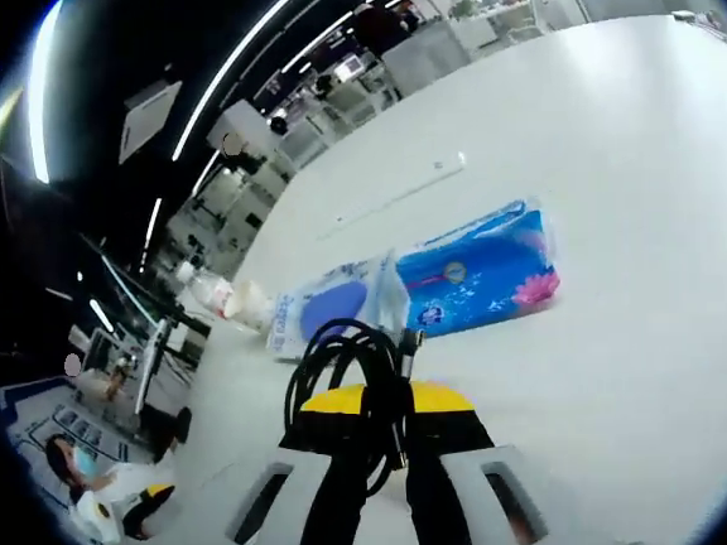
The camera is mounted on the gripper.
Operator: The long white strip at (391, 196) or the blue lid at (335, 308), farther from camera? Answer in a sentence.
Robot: Looking at the long white strip at (391, 196) and the blue lid at (335, 308), the one further back is the long white strip.
